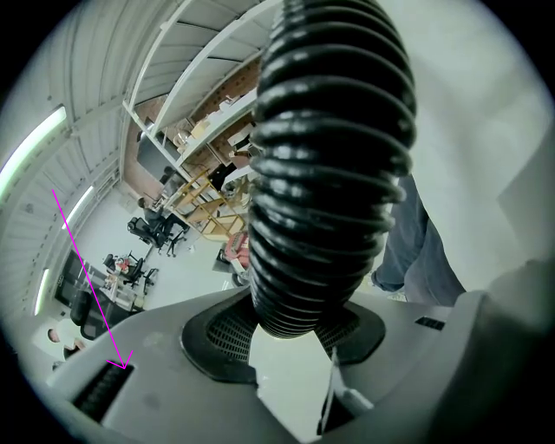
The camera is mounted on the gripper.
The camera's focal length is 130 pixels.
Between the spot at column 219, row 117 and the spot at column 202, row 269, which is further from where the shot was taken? spot at column 202, row 269
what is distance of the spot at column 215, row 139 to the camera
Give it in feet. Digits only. 4.9
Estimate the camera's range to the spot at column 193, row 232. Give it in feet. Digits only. 7.7
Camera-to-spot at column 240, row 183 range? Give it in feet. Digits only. 4.9
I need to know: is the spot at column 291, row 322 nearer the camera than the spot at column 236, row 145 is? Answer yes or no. yes
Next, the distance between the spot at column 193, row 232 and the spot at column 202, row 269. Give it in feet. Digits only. 4.0
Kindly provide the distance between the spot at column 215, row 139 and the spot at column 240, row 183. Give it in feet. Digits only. 2.5
